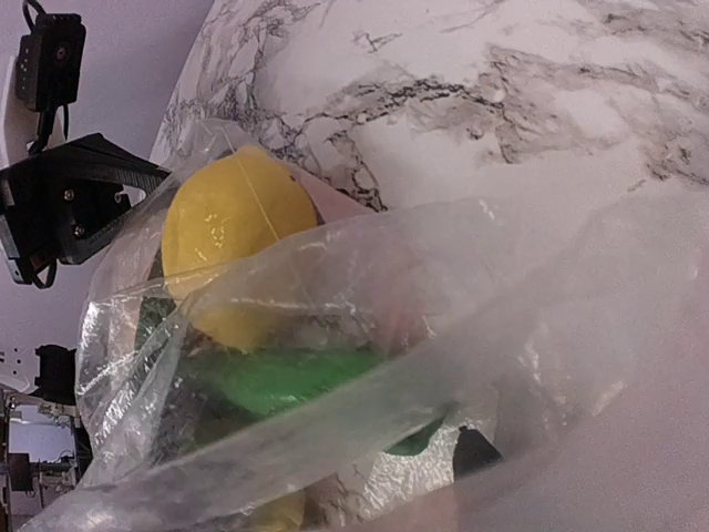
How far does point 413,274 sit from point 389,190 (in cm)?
3.7

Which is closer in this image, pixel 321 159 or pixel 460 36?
pixel 460 36

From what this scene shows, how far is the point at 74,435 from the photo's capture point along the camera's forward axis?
121.41 inches

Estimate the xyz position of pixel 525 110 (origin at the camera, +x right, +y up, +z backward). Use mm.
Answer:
(56, 48, -103)

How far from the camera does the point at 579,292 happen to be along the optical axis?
8.7 cm

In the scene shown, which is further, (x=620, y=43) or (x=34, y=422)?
(x=34, y=422)

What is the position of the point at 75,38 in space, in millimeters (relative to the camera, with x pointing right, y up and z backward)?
(-149, 124, -148)

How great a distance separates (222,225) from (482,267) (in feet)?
0.30

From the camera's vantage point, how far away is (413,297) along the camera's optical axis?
0.404ft

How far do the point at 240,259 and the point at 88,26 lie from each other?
587 millimetres

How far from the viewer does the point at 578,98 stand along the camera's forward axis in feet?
0.29

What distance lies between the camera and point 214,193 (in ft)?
0.46

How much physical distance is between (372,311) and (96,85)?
61.7 centimetres

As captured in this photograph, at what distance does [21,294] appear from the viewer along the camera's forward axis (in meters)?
0.59

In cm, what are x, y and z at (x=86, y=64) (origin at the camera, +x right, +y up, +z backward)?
(-40.7, 31.3, -45.0)

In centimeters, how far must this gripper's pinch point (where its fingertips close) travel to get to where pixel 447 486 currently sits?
3.9

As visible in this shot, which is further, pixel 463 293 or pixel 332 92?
pixel 332 92

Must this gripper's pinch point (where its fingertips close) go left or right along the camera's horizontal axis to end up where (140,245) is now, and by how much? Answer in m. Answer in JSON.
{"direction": "left", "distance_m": 0.101}

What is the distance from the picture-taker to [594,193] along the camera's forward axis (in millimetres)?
86

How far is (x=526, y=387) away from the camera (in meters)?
0.09

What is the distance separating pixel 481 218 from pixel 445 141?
0.03 m

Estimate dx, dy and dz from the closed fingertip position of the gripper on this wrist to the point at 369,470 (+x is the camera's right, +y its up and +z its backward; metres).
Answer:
(0.008, -0.026, -0.036)

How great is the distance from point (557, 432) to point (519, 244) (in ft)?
0.18

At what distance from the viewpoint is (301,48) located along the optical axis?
21.2 centimetres

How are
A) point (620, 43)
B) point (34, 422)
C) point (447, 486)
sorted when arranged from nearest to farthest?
1. point (620, 43)
2. point (447, 486)
3. point (34, 422)

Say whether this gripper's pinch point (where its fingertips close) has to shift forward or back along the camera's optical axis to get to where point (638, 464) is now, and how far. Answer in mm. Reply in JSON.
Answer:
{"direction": "back", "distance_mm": 28}

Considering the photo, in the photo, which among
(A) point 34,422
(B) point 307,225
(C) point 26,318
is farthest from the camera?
(A) point 34,422
